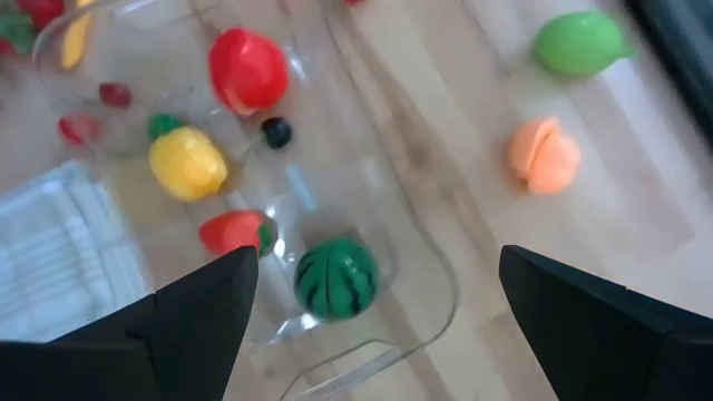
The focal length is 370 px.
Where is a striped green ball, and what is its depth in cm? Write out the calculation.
Location: (338, 277)
Opposite edges: (296, 293), (376, 266)
Size in the image = sqrt((376 - 296)**2 + (293 - 266)**2) = 84 px
Actual size ~ 6.0 cm
Depth = focal length * actual size / size in the image = 370 * 6.0 / 84 = 26.4 cm
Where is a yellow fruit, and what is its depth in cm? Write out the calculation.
Location: (187, 162)
Opposite edges: (171, 132), (204, 197)
Size in the image = sqrt((204 - 171)**2 + (197 - 132)**2) = 73 px
Actual size ~ 5.3 cm
Depth = focal length * actual size / size in the image = 370 * 5.3 / 73 = 26.9 cm
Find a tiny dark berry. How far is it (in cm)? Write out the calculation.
Location: (276, 133)
Opposite edges: (270, 118), (284, 146)
Size in the image = sqrt((284 - 270)**2 + (146 - 118)**2) = 31 px
Actual size ~ 2.5 cm
Depth = focal length * actual size / size in the image = 370 * 2.5 / 31 = 29.8 cm
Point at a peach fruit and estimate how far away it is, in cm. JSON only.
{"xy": [545, 155], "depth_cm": 28.2}
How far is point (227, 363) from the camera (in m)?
0.086
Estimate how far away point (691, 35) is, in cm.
31.9
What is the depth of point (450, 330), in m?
0.308
